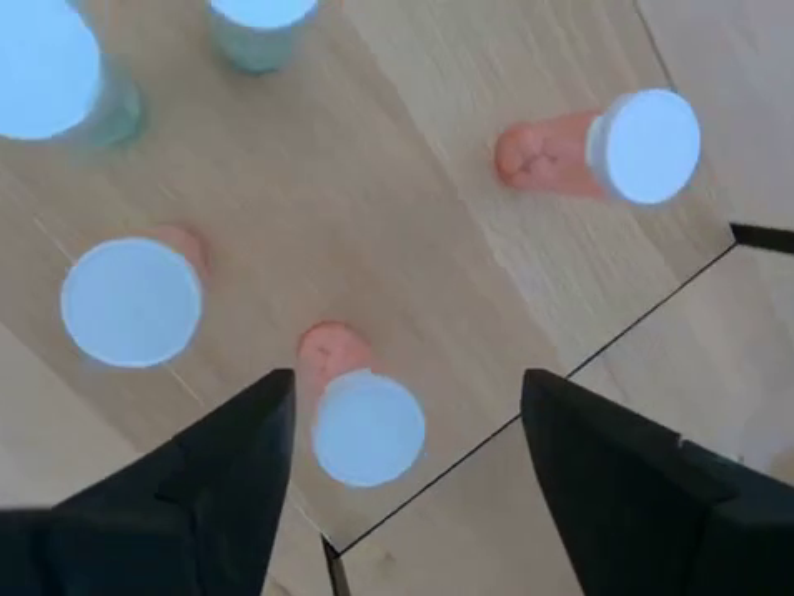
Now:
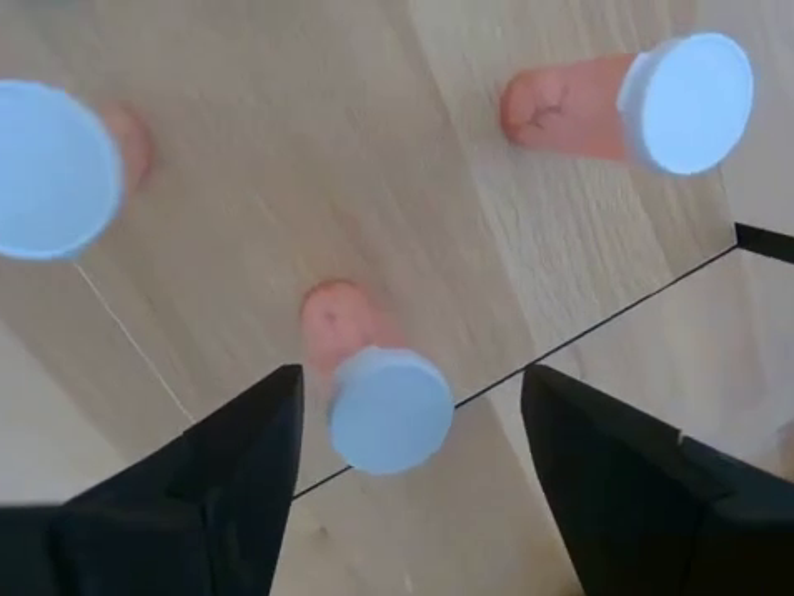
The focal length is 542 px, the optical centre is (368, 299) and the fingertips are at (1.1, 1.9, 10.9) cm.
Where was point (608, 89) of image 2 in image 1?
[578, 141]
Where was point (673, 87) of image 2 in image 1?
[629, 138]
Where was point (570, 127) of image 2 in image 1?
[553, 173]
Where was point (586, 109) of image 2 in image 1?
[564, 157]
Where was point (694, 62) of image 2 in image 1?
[643, 116]
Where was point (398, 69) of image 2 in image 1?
[399, 146]
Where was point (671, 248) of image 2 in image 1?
[673, 257]
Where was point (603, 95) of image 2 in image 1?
[575, 146]
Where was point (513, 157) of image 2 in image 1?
[510, 200]
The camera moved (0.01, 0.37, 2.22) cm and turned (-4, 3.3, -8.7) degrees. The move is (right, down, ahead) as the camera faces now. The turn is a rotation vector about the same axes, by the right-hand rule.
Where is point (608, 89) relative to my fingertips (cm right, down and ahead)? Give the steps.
Same point in image 1: (578, 141)
Lens distortion: small
Corrected for the turn = (578, 141) rotated by (4, -3.3, 8.7) degrees = (571, 135)
Parallax in y = 135 − 89 = 46 px
Pixels from centre = 135 − 299 = -164 px
Depth = (focal length × move down − pixels from centre × move ahead) ÷ parallax = (542 × 0.37 − (-164) × 2.22) ÷ 46 = (200.54 − (-364.08)) ÷ 46 = 564.62 ÷ 46 = 12.3 cm
Right of the camera = (x − centre x) × depth ÷ focal length = (608 − 368) × 12.3 ÷ 542 = 5.4 cm
Down from the camera = (y − centre y) × depth ÷ focal length = (89 − 299) × 12.3 ÷ 542 = -4.8 cm
From the fingertips = (right, down, depth) − fingertips = (5.4, -4.8, 12.3) − (1.1, 1.9, 10.9) = (4.3, -6.7, 1.4) cm
Is that point where the fingertips would close? no
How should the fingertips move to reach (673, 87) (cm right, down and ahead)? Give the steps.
Same point in image 1: (629, 138)
Lens distortion: small
Corrected for the turn = (629, 138) rotated by (4, -3.3, 8.7) degrees = (620, 140)
Parallax in x = 620 − 673 = -53 px
Pixels from centre = 620 − 368 = 252 px
Depth = (focal length × move right − pixels from centre × move ahead) ÷ parallax = (542 × 0.01 − 252 × 2.22) ÷ (-53) = (5.42 − 559.44) ÷ (-53) = -554.02 ÷ (-53) = 10.5 cm
Right of the camera = (x − centre x) × depth ÷ focal length = (673 − 368) × 10.5 ÷ 542 = 5.9 cm
Down from the camera = (y − centre y) × depth ÷ focal length = (87 − 299) × 10.5 ÷ 542 = -4.1 cm
From the fingertips = (right, down, depth) − fingertips = (5.9, -4.1, 10.5) − (1.1, 1.9, 10.9) = (4.8, -6.0, -0.4) cm
Is that point where the fingertips would close? no
